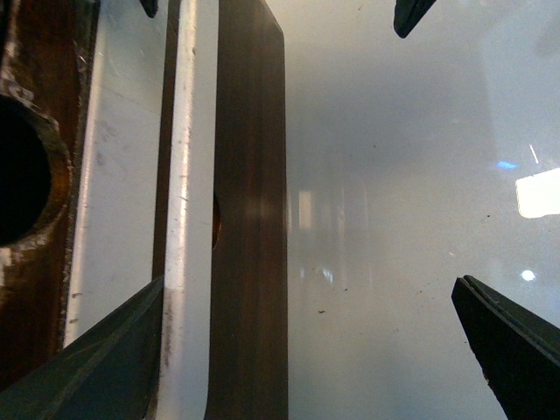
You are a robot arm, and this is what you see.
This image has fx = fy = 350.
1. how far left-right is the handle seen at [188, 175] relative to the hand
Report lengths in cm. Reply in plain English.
The TCP must translate sideways to align with the handle seen at [188, 175], by 3.5 centimeters to the left.
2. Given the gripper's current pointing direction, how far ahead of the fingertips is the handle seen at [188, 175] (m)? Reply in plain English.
The handle seen at [188, 175] lies ahead of the gripper tips, along the gripper axis, by 0.014 meters.
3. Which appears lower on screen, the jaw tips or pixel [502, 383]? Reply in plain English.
In the image, pixel [502, 383] appears lower than the jaw tips.
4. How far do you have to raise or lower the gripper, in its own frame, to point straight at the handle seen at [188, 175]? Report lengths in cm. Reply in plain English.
The gripper's vertical error to the handle seen at [188, 175], expressed in its own frame, is 3.0 centimeters up.
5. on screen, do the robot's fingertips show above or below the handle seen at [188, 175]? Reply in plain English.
In the image, the robot's fingertips are below the handle seen at [188, 175].
